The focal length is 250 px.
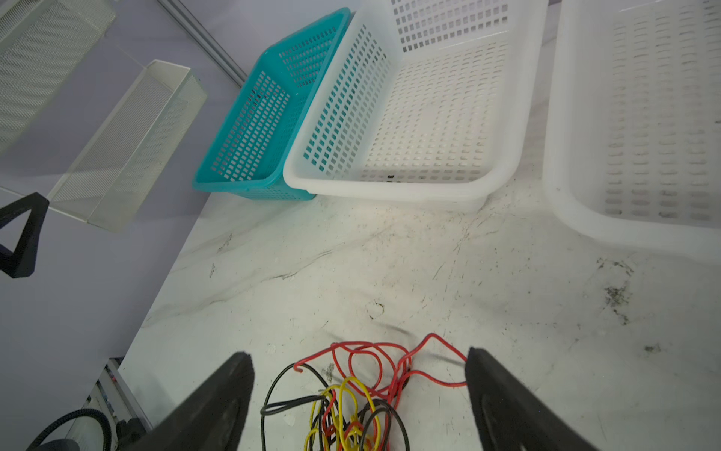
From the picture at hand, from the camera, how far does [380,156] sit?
1.288 feet

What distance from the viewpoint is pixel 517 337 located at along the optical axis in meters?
0.223

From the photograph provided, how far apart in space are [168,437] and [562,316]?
0.882 ft

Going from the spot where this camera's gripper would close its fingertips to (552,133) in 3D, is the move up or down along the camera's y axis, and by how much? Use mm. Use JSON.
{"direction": "up", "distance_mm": 105}

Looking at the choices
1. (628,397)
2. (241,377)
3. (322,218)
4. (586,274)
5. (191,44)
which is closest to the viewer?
(241,377)

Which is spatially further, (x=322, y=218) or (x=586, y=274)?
(x=322, y=218)

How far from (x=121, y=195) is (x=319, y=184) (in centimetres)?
39.8

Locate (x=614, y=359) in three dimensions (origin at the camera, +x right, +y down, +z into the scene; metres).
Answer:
(0.193, 0.099, 0.189)

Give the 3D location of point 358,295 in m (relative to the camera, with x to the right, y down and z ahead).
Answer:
(0.003, 0.091, 0.318)

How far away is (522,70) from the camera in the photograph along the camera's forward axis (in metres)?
0.207

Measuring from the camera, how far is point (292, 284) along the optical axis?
0.382 meters

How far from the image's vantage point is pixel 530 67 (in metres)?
0.204

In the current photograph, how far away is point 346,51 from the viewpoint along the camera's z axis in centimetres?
39.2

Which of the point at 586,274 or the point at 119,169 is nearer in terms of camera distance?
the point at 586,274

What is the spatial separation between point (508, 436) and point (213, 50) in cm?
86.9

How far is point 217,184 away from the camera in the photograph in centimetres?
41.0

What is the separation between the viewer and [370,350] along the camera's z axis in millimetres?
281

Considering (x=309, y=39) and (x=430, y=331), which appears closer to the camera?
(x=430, y=331)

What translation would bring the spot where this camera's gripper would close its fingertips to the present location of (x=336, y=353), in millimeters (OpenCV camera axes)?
(-22, 100, 206)

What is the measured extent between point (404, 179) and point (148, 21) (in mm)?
682

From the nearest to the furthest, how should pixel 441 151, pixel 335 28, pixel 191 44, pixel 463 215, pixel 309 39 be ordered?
pixel 463 215 → pixel 441 151 → pixel 335 28 → pixel 309 39 → pixel 191 44

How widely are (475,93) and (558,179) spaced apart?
9.31 inches

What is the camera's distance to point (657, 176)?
0.215 metres

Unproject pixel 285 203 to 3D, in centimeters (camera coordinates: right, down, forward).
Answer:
(-13.2, -2.6, 47.6)

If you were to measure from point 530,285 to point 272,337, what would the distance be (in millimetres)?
321

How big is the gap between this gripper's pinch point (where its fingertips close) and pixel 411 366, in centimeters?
19.3

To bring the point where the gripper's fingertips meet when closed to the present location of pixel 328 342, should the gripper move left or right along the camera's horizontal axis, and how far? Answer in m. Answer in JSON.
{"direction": "left", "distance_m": 0.033}
